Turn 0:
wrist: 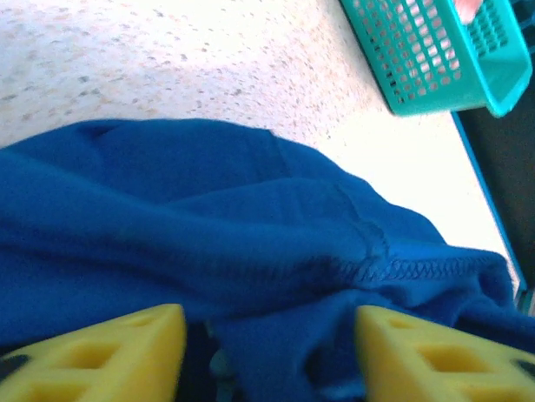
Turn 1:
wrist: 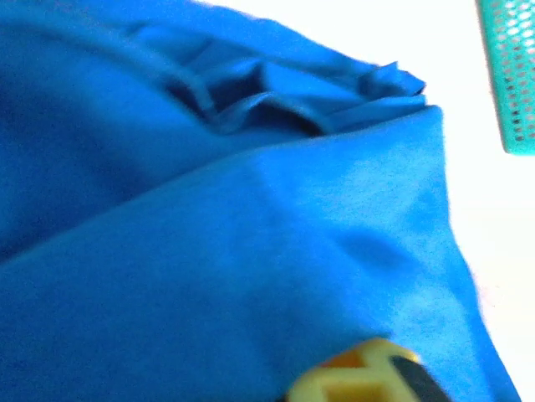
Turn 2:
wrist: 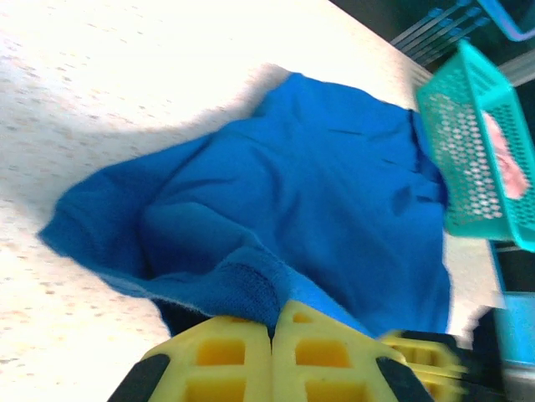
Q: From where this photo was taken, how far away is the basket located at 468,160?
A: 513 mm
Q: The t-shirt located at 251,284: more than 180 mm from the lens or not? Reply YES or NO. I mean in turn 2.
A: NO
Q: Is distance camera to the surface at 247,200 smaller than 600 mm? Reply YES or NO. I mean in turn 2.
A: YES
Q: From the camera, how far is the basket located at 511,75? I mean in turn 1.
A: 394 mm
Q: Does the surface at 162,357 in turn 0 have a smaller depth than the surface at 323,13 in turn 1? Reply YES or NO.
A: YES
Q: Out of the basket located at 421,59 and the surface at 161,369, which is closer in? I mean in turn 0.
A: the surface at 161,369
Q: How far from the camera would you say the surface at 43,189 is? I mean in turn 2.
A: 210 mm
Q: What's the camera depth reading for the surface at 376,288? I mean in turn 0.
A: 101 mm
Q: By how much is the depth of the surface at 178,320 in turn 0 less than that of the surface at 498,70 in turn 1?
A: 318 mm
